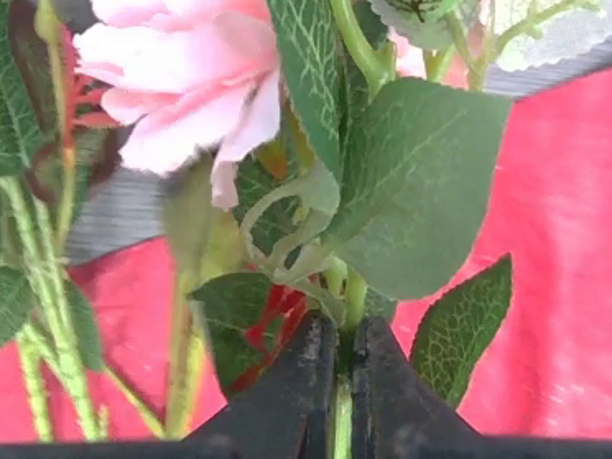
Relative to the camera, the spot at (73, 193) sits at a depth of 8.8 in.
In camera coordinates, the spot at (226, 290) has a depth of 5.7 in.
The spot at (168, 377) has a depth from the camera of 11.0 in.
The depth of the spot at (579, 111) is 11.2 in.
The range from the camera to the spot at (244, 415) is 3.4 in.
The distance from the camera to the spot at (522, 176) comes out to 11.4 in.
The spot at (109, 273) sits 10.5 in from the camera.
